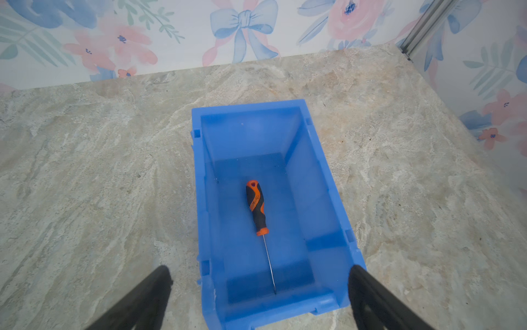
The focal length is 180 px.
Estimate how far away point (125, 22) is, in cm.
33.0
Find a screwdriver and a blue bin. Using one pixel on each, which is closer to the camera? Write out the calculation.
Screwdriver: pixel (257, 206), depth ~ 28.4 cm
Blue bin: pixel (313, 176), depth ~ 23.5 cm
Comparison: 23.5 < 28.4
Closer to the camera: blue bin
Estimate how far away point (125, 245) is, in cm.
26.3
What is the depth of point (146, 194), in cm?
29.4
